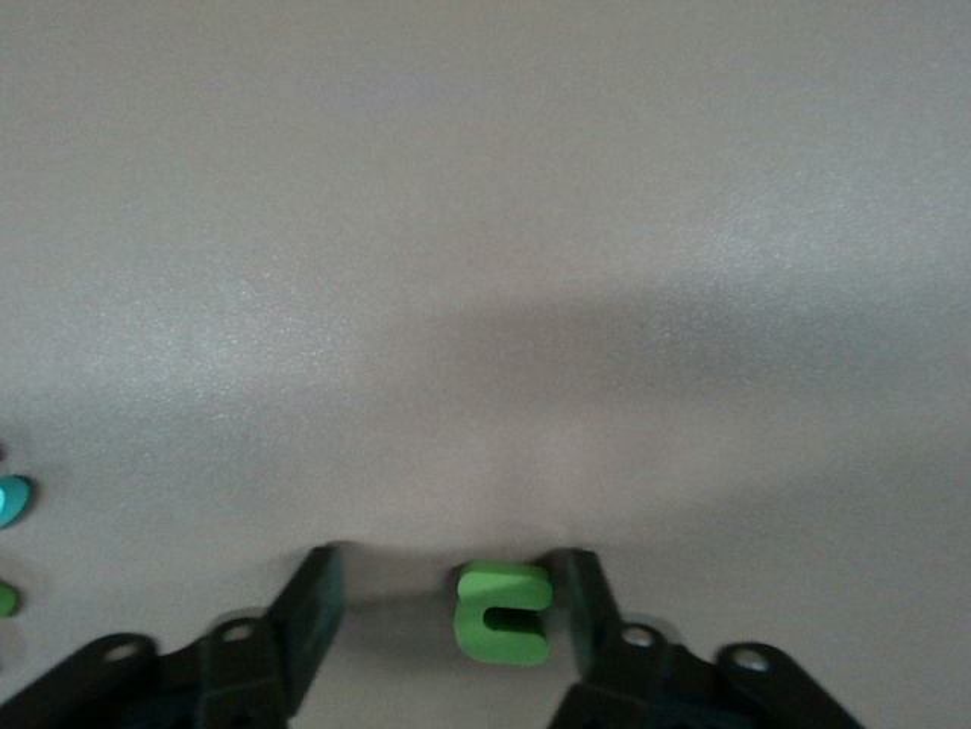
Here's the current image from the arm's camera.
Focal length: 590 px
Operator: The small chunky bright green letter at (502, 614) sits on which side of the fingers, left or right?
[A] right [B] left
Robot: [A]
